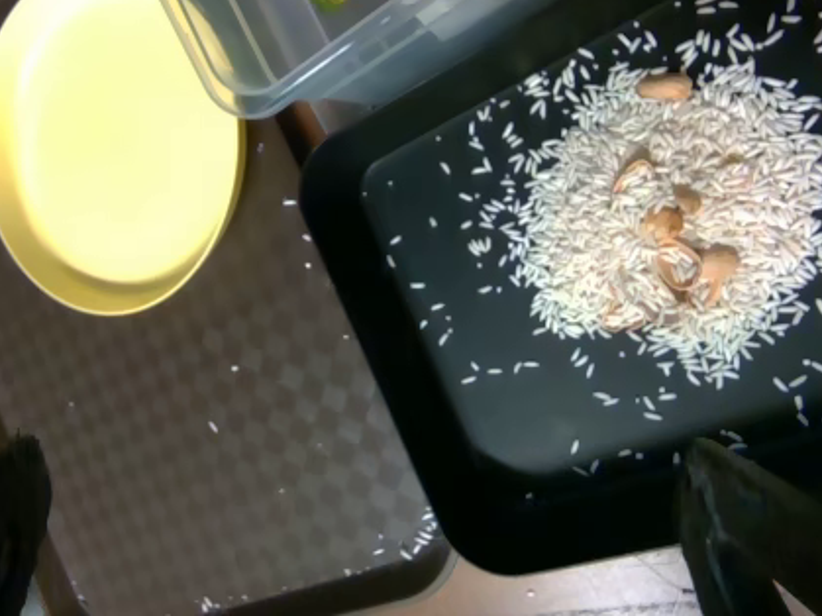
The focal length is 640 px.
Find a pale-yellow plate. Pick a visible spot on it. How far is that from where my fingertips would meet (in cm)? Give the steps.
Where the fingertips would meet: pixel (351, 494), depth ~ 9.5 cm
Pale-yellow plate: pixel (108, 142), depth ~ 35.1 cm
Forward = object depth - fingertip depth = 35.1 - 9.5 = 25.6 cm
Right of the fingertips ~ -13.5 cm
Down from the fingertips ~ -10.0 cm
Straight-line distance = sqrt(forward**2 + right**2 + down**2) = sqrt(25.6**2 + (-13.5)**2 + (-10.0)**2) = 30.6 cm
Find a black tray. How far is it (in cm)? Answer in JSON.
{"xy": [536, 518], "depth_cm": 26.9}
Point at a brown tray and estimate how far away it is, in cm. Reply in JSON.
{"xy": [238, 516], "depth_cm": 34.3}
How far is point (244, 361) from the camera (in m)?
0.330
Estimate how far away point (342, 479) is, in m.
0.313
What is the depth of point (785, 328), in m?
0.227
